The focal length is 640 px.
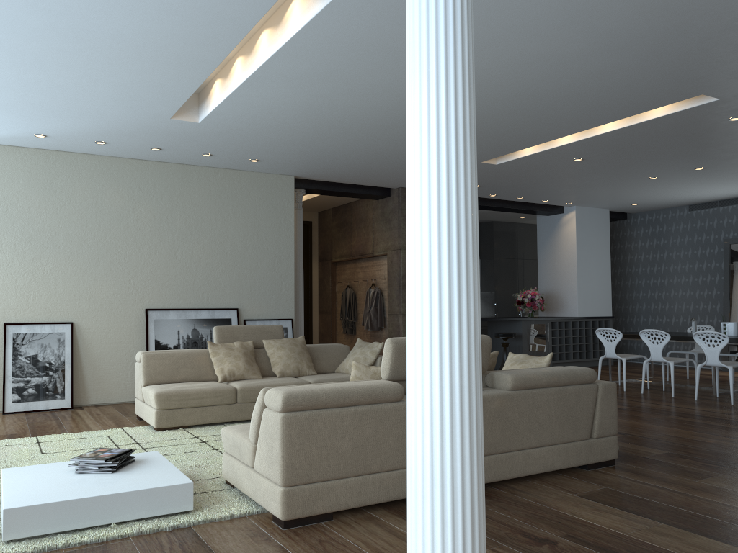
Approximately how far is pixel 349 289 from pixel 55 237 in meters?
5.16

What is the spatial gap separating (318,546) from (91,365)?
18.0 ft

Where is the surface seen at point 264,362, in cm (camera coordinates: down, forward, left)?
(93, 691, 113)

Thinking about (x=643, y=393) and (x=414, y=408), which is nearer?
(x=414, y=408)

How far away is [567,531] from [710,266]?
986cm

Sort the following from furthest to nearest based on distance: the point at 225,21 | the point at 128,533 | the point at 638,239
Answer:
1. the point at 638,239
2. the point at 225,21
3. the point at 128,533

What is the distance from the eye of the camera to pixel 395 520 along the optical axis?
338 centimetres

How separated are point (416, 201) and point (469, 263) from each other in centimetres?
19

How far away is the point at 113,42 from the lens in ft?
14.7

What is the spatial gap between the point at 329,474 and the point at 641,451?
2824 millimetres

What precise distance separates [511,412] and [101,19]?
3631 millimetres

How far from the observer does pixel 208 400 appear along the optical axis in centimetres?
602

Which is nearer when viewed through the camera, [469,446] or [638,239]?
[469,446]

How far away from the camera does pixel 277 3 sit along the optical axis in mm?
4555

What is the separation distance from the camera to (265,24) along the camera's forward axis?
15.9 ft

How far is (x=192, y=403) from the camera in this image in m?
5.94

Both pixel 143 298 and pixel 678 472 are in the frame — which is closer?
pixel 678 472

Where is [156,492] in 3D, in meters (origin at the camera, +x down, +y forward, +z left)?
(1.14, 3.37, 1.12)

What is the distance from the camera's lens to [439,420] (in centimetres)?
142

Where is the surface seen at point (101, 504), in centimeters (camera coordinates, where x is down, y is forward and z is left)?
(115, 324, 136)

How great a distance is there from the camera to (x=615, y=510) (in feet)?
11.6

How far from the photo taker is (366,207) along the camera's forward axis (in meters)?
10.8

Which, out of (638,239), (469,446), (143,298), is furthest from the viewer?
(638,239)
